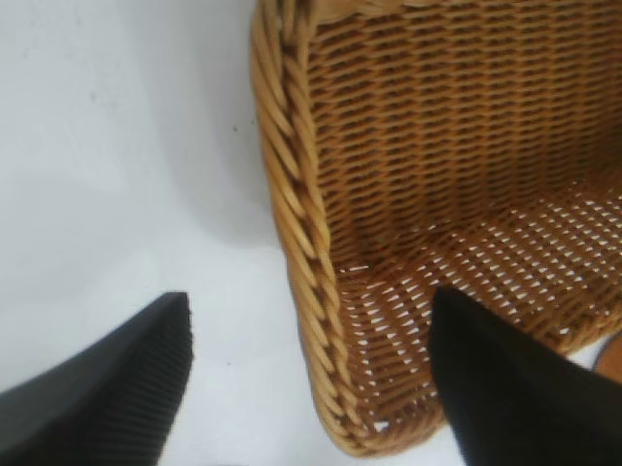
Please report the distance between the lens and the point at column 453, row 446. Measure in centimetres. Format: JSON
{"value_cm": 41.2}

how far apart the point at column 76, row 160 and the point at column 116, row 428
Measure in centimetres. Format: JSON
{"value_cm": 15.7}

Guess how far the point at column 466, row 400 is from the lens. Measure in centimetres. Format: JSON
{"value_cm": 10.4}

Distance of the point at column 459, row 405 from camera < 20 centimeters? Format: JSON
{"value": true}

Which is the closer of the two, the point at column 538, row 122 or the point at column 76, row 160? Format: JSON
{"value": "point at column 76, row 160"}

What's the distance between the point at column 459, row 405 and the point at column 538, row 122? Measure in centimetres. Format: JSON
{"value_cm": 20.5}

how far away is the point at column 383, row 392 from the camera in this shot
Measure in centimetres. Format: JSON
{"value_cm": 21.6}

